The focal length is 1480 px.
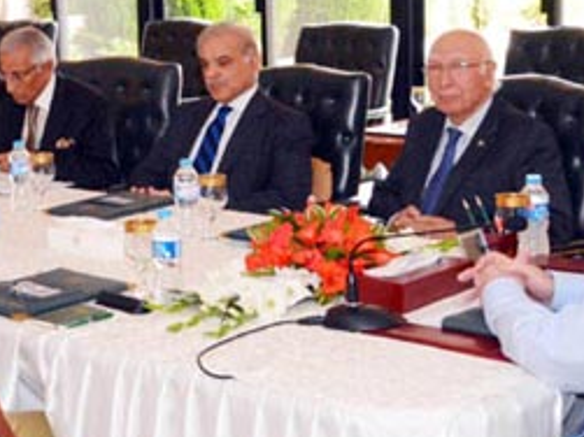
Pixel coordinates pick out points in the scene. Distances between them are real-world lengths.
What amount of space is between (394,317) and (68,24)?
7.09 meters

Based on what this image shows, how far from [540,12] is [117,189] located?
3.02 metres

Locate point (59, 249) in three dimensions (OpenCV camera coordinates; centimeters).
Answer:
(-58, 8, 367)

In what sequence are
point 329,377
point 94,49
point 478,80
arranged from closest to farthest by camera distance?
point 329,377
point 478,80
point 94,49

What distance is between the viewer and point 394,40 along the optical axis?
23.4ft

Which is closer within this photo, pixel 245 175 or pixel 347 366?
pixel 347 366

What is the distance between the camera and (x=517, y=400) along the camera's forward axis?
7.91ft

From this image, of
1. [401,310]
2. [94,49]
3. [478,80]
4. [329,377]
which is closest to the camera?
[329,377]

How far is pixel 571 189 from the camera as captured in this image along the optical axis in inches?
172

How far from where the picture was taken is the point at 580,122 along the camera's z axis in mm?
4382

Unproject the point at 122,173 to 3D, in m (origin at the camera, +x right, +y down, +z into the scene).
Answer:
(-0.64, -0.17, 5.51)

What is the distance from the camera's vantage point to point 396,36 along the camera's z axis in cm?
722

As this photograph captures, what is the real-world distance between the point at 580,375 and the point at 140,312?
3.24 ft

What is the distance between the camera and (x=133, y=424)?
2687 millimetres

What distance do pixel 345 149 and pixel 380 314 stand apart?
91.3 inches

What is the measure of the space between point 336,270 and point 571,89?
1.70 metres

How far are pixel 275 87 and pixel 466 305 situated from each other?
7.77 ft

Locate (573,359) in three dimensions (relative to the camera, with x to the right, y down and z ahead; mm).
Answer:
(451, 226, 2393)

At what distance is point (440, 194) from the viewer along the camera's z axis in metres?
4.33

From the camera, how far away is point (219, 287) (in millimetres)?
2950

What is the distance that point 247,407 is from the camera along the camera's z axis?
248cm

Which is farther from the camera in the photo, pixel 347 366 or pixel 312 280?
pixel 312 280
